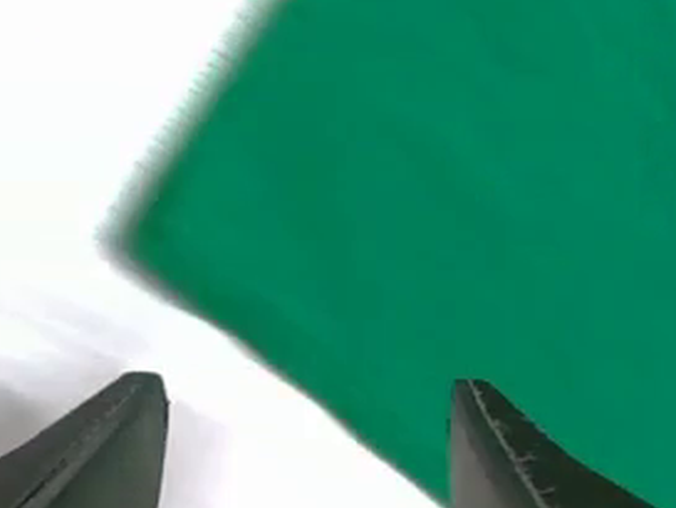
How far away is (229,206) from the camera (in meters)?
0.20

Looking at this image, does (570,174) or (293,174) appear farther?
(570,174)

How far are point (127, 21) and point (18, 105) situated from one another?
2.6 cm

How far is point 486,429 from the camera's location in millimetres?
116

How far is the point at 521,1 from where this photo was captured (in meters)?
0.23

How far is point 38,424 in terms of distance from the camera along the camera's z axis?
0.18 meters

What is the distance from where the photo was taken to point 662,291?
267mm

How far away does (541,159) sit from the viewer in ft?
0.78

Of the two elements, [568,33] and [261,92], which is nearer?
[261,92]

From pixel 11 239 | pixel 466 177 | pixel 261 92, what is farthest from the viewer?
pixel 466 177

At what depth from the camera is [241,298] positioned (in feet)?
0.65

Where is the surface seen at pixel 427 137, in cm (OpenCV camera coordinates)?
(2.0, -2.6, 21.9)

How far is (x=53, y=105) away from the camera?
6.89 inches

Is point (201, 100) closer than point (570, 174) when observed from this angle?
Yes

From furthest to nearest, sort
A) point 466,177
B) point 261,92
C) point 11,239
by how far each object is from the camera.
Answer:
point 466,177 → point 261,92 → point 11,239

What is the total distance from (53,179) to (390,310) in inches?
3.16

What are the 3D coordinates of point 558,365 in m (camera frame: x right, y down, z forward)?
(0.056, 0.029, 0.248)

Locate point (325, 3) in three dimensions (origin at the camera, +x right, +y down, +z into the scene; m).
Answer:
(-0.003, -0.051, 0.202)

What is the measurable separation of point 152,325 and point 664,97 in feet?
0.50

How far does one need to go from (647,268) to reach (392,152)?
9.0 cm

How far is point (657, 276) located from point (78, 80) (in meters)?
0.17

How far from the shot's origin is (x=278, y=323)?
0.20 meters

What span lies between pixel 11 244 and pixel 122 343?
0.03 meters
